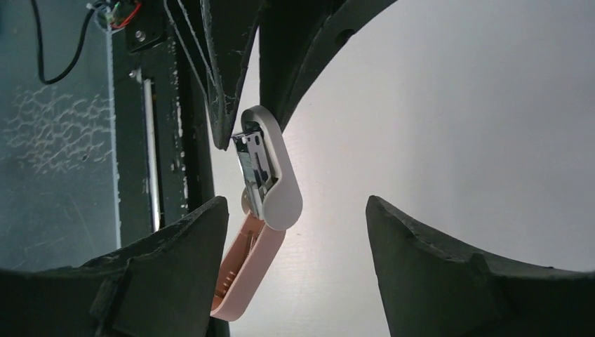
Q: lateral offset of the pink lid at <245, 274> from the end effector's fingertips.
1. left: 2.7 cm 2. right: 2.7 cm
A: 1
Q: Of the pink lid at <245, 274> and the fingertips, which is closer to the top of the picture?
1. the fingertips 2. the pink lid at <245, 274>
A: 1
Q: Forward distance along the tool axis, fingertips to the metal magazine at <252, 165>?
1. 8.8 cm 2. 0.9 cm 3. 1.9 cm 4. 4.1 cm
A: 3
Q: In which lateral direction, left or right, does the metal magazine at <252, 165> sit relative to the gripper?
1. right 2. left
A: 2
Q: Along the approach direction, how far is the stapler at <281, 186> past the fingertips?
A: 1.2 cm.
